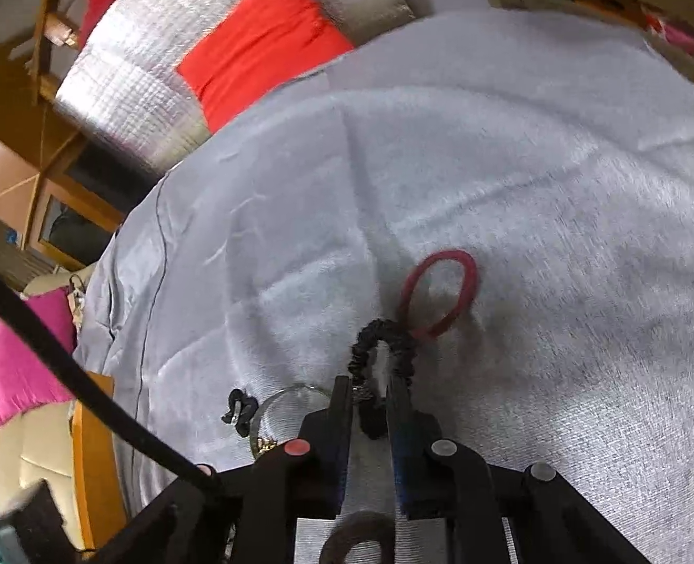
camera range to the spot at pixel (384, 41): 44 centimeters
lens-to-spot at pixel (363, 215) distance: 24 centimeters
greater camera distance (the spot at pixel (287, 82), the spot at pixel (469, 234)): the spot at pixel (287, 82)
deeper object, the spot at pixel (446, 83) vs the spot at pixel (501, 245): the spot at pixel (446, 83)
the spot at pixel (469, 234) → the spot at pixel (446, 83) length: 17 centimeters
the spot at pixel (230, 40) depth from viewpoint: 60 centimeters
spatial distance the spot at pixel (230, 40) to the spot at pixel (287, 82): 26 centimeters
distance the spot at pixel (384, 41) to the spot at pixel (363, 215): 42 centimeters
